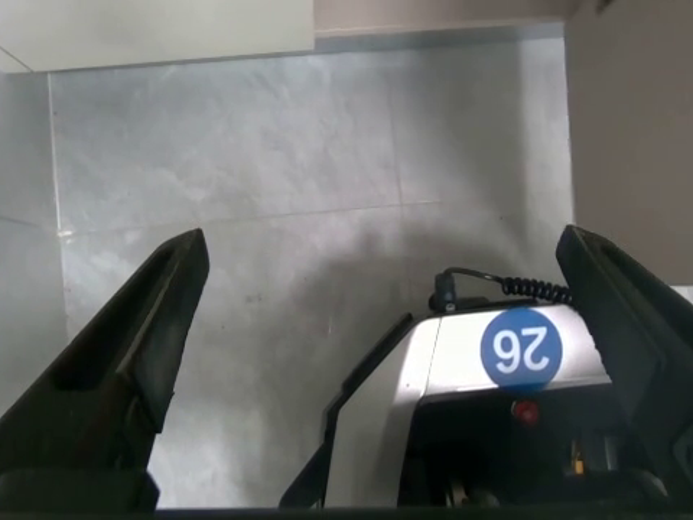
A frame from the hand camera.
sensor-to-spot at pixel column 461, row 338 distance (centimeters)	53.0
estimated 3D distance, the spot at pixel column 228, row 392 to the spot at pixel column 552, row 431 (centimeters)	47.6
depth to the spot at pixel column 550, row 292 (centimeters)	53.9
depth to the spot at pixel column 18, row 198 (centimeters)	65.2
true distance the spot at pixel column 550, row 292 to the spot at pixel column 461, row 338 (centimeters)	11.8
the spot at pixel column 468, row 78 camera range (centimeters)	78.7
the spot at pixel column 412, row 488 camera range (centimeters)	53.4
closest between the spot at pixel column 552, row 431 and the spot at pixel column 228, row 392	spot at pixel column 552, row 431
